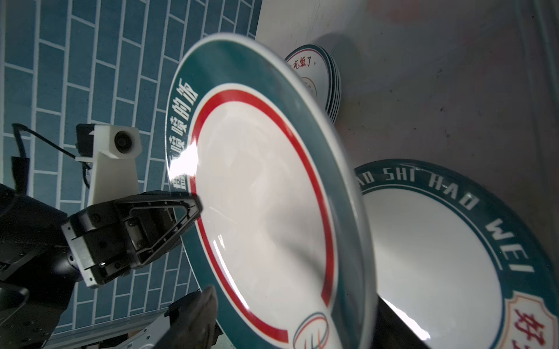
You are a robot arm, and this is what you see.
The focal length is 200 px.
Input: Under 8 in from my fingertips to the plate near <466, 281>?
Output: Yes
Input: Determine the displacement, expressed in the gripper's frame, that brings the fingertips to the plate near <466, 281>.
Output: Right 5.7 in, then down 1.8 in, then forward 1.6 in
